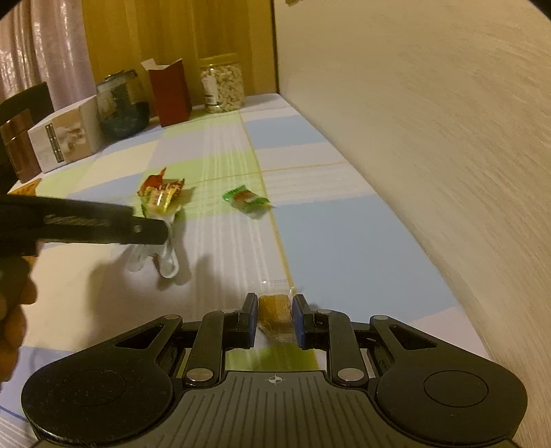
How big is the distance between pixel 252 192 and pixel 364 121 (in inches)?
6.21

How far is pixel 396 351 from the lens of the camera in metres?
0.06

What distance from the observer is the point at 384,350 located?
0.225 feet

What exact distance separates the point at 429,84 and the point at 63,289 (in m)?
0.39

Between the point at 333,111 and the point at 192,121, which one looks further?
the point at 192,121

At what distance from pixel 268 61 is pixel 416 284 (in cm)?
66.5

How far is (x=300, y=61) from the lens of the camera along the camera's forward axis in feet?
1.37

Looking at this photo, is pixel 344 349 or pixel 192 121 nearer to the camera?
pixel 344 349

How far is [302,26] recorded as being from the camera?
1.157 ft

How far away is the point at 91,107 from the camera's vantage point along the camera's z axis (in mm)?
455

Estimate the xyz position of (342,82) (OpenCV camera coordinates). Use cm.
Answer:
(9.1, -20.9, 29.1)

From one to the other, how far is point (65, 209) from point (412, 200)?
0.858 ft

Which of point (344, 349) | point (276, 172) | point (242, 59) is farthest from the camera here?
point (242, 59)

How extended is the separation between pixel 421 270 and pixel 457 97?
14.0 centimetres

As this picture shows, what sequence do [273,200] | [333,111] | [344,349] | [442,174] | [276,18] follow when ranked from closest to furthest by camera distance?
[344,349], [442,174], [273,200], [333,111], [276,18]

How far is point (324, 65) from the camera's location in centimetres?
32.6

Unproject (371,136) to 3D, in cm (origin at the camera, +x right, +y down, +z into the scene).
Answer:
(11.1, -11.7, 26.4)

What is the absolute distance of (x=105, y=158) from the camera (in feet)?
1.47

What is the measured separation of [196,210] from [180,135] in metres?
0.28

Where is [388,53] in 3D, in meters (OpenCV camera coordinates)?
(0.108, -0.175, 0.178)

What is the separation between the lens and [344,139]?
13.19 inches

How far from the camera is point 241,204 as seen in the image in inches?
10.13
